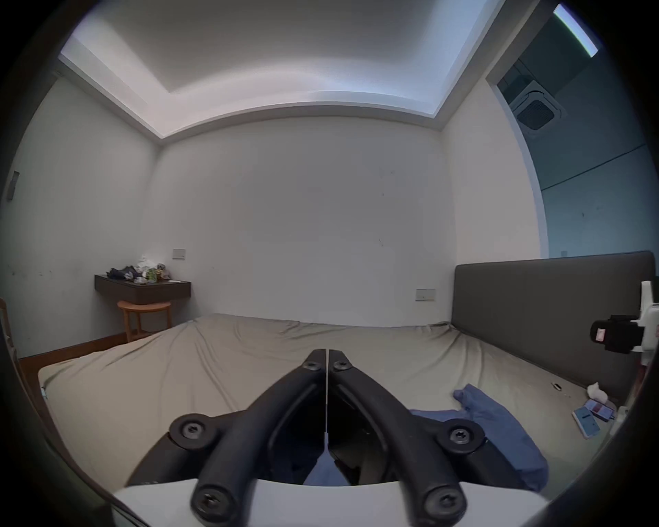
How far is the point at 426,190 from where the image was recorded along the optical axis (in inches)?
57.31

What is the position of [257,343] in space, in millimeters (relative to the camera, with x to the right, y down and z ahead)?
(-395, 431, 965)

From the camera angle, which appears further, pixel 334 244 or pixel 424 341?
pixel 334 244

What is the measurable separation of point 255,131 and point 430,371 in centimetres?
224.3

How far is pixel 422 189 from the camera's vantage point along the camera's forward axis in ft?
4.779

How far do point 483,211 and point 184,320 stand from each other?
2647 millimetres

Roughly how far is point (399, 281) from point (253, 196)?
1363mm

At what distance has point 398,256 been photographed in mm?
1443

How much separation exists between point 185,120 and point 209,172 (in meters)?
0.991

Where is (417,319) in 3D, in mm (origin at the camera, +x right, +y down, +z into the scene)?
(699, 436, 1422)

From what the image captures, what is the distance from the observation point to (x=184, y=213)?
1.502m

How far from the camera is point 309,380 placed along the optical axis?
0.250ft

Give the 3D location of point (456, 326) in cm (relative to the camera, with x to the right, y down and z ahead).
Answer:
(98.5, 48.5, 127.0)

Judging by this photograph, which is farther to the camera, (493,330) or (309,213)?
(309,213)

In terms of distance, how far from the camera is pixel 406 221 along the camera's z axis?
4.760ft

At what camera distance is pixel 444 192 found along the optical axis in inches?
57.03

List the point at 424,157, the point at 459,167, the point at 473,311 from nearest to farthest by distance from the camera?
the point at 473,311, the point at 459,167, the point at 424,157

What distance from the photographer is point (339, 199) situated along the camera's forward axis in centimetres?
147.1

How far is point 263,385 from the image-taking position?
0.583 metres

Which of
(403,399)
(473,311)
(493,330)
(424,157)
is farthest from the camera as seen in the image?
(424,157)

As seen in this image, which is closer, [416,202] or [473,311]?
[473,311]

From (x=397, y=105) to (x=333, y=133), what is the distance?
2.368ft

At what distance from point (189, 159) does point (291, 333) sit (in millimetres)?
2023
